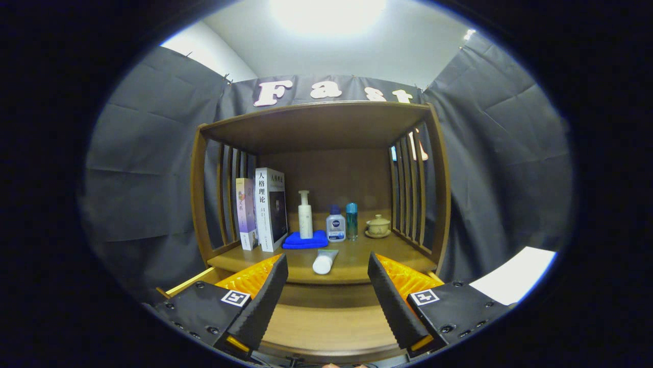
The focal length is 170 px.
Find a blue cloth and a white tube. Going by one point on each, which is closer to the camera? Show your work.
Blue cloth: pixel (296, 243), depth ≈ 45.1 cm
White tube: pixel (323, 263), depth ≈ 29.0 cm
Depths: 29.0 < 45.1
Closer to the camera: white tube
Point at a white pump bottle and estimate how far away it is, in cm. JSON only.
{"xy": [304, 207], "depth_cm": 51.8}
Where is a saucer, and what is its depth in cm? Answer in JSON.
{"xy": [373, 235], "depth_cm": 50.9}
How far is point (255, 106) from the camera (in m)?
0.871
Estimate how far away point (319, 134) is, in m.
0.451
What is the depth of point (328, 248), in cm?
44.5
